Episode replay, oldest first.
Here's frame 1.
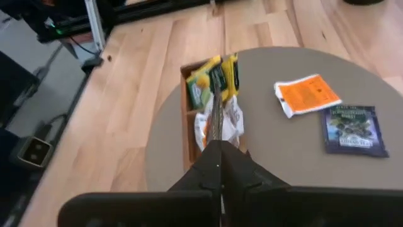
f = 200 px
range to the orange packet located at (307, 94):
30.9 cm
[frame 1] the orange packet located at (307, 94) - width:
7.9 cm
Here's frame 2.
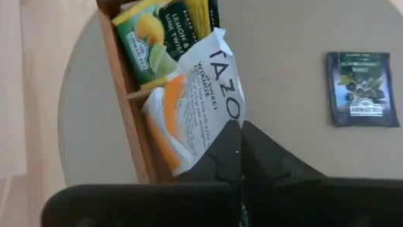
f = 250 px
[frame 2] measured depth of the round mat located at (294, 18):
26.5 cm
